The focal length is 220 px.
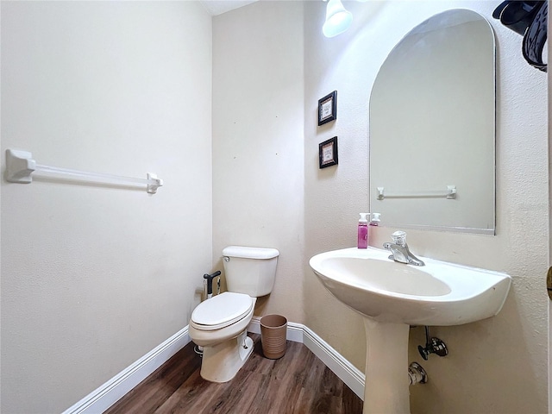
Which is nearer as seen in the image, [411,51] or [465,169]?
[465,169]

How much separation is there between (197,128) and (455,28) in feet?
4.90

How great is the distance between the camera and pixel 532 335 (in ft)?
1.95

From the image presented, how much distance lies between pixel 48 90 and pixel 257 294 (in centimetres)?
147

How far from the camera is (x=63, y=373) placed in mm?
891

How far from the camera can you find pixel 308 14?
1.45 meters

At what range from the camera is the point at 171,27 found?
1.39m

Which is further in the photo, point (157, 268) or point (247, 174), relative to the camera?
point (247, 174)

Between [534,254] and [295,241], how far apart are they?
43.6 inches

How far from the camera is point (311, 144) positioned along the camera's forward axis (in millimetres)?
1452

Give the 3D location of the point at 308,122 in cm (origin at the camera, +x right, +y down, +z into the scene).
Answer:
(22, -58, 147)

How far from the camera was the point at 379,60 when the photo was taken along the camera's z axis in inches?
41.7

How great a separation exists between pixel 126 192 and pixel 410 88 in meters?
1.48

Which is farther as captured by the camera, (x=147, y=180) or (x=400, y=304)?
(x=147, y=180)

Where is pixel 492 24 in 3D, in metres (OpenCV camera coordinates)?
(0.69, -0.58, 0.69)

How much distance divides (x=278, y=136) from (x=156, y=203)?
93 centimetres

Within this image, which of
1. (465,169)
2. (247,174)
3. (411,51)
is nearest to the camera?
(465,169)

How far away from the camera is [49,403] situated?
849mm

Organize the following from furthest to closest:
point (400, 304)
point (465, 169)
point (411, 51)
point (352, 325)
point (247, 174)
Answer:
point (247, 174) > point (352, 325) > point (411, 51) > point (465, 169) > point (400, 304)

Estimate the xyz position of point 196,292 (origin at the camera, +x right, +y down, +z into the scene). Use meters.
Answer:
(-0.60, 0.64, 1.61)

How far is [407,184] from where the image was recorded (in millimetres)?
976

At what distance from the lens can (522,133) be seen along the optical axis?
622 millimetres

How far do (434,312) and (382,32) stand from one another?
1.22 meters
